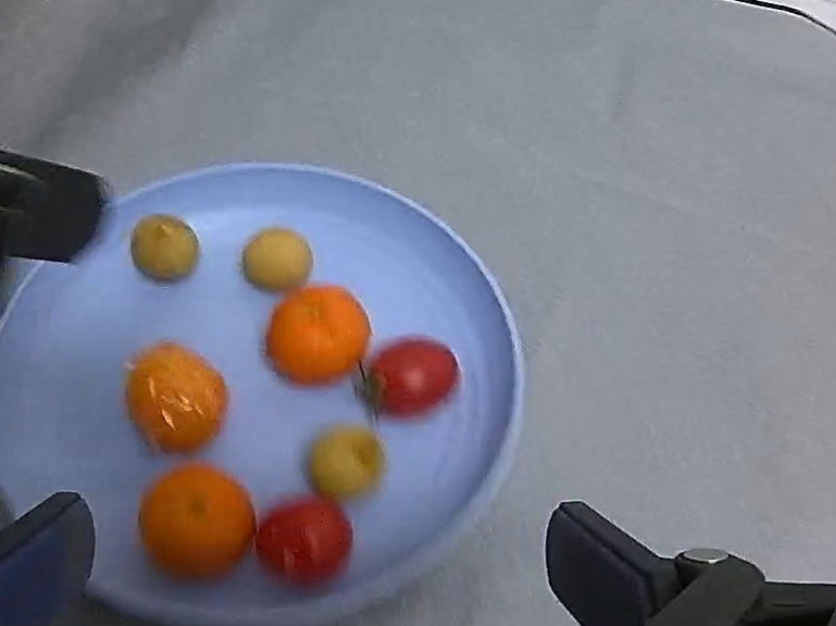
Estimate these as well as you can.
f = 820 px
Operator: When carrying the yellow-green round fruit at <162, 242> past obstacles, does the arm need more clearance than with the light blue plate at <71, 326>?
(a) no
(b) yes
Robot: a
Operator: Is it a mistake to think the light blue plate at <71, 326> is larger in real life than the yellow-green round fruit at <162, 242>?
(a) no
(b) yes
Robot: a
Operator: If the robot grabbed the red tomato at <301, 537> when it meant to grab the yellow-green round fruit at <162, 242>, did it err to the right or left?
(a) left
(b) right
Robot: b
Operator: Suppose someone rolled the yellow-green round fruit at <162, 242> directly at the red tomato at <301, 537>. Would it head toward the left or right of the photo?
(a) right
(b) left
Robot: a
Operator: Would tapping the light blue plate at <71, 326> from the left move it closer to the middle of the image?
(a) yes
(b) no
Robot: a
